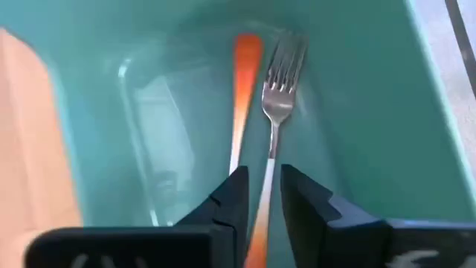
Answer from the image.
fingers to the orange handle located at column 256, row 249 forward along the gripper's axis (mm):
14
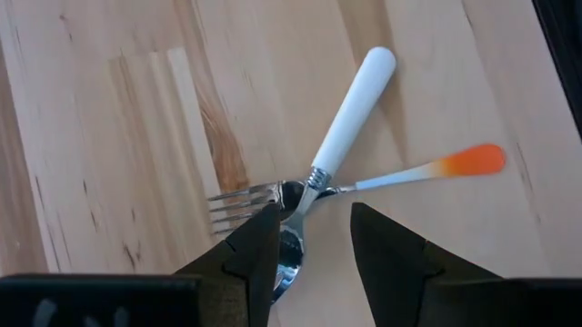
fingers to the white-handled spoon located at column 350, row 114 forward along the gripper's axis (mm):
59
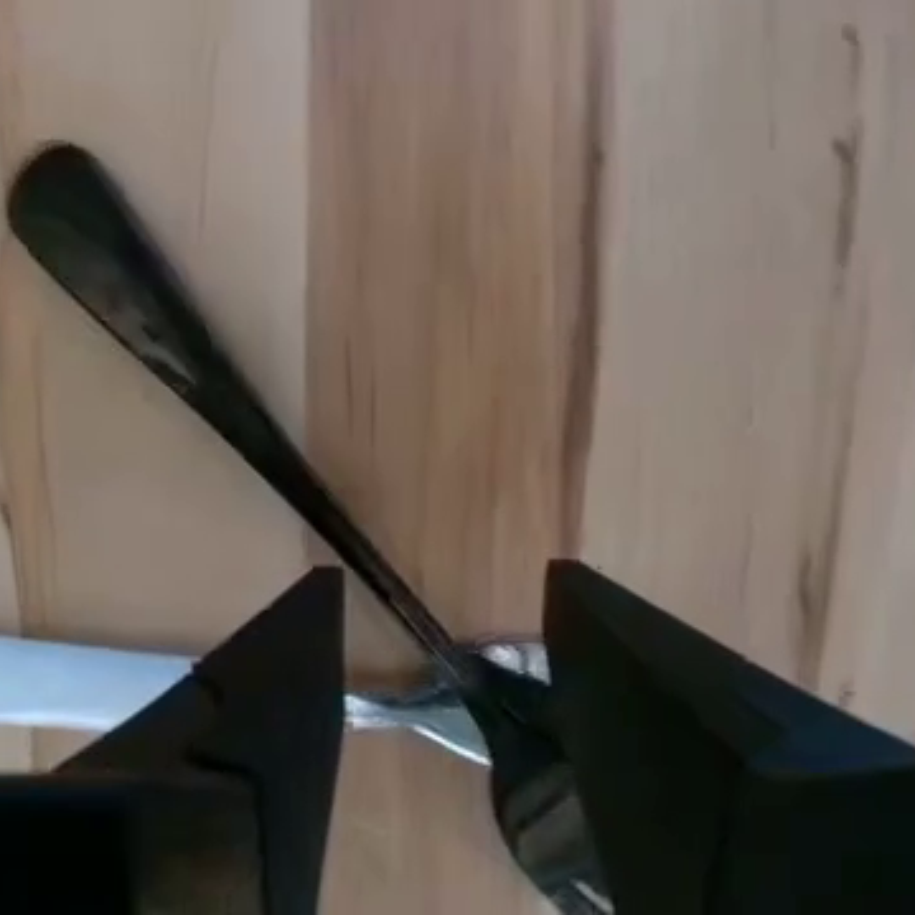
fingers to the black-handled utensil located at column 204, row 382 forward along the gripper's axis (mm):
26
